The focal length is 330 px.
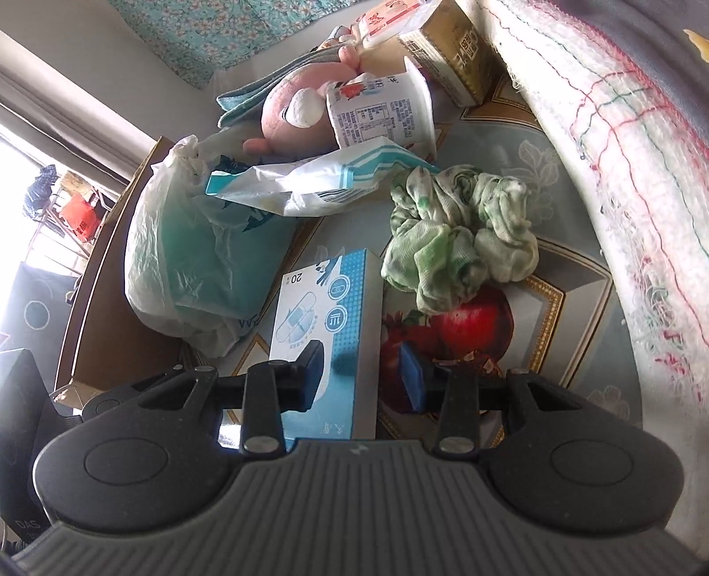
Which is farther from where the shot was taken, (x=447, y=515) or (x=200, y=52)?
(x=200, y=52)

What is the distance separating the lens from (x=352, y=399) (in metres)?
0.130

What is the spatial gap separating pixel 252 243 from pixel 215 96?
76.63 inches

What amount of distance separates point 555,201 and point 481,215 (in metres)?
0.043

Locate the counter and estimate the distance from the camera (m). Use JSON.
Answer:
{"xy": [572, 318], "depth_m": 0.122}

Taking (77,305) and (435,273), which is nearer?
(435,273)

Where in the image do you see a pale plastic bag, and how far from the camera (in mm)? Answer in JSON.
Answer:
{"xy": [185, 248], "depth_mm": 241}

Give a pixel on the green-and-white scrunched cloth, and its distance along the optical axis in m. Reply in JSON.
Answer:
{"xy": [456, 239], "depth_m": 0.140}

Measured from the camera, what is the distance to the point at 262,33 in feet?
4.693

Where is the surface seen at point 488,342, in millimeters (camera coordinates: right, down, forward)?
(61, 34, 145)

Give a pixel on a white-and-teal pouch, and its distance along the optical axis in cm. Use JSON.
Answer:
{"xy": [318, 182], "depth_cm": 15.5}

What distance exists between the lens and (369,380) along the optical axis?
143 millimetres

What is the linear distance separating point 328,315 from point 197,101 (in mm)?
2082

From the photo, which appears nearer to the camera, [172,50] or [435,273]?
[435,273]

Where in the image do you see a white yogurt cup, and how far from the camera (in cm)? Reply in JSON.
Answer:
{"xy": [381, 115], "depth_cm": 18.9}

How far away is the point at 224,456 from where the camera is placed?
5.0 cm

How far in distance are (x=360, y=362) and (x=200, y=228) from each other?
17.8 cm

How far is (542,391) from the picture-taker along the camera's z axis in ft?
0.240

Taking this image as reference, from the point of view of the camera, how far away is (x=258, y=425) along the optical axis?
6.3 centimetres

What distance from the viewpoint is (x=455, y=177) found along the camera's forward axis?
0.551 feet

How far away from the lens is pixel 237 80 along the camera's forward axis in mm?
1663

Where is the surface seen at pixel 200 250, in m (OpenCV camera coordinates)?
(-0.125, -0.016, 0.244)

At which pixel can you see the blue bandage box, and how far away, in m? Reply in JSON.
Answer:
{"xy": [327, 327], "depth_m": 0.159}
